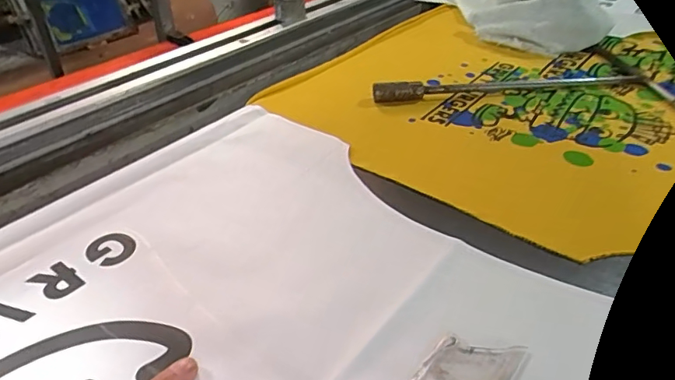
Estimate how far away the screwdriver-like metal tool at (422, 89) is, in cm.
52.8
